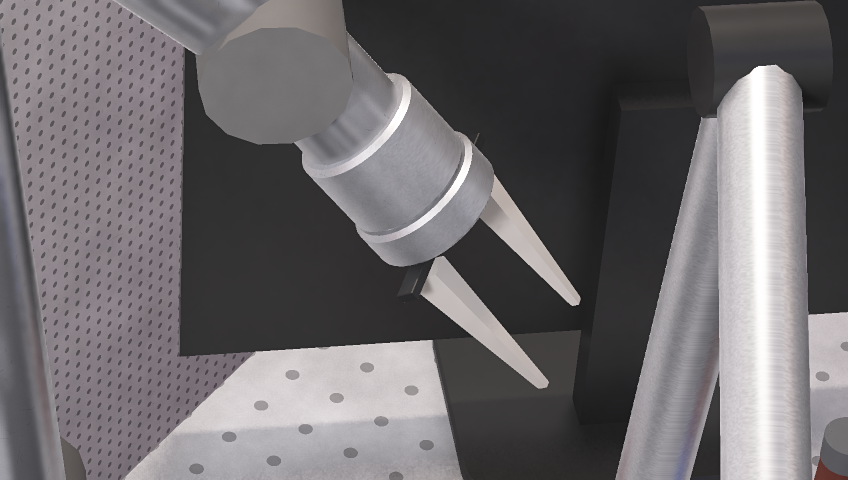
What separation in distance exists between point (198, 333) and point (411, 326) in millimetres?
137

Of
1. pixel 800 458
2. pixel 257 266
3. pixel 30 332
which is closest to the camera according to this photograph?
pixel 800 458

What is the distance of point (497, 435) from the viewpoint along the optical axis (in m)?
2.17

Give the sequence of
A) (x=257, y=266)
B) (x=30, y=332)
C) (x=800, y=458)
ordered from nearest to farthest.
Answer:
(x=800, y=458) → (x=30, y=332) → (x=257, y=266)

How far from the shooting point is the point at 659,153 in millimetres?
2028

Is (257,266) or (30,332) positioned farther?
(257,266)

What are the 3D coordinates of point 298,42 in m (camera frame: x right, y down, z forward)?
(-0.063, -0.099, 1.672)

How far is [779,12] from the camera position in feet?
5.36

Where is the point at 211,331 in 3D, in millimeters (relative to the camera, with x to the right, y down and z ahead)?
(-134, 58, 2108)

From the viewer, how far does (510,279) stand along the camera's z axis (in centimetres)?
211.8

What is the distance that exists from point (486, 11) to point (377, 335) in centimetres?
26.7

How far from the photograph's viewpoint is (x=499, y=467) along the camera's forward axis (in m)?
2.15

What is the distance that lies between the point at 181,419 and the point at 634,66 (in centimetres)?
88.2

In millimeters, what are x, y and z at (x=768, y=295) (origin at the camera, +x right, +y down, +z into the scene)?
(160, 26, 1556)

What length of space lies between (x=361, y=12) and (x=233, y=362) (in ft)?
3.02

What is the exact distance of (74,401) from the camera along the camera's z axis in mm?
2606

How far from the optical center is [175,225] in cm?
262.7

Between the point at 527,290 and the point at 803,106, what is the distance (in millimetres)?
510

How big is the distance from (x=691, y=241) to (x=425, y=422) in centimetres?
48.3

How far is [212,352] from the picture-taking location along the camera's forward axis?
212.1cm

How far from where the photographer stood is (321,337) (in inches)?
83.74

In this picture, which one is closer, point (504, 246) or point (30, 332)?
point (30, 332)
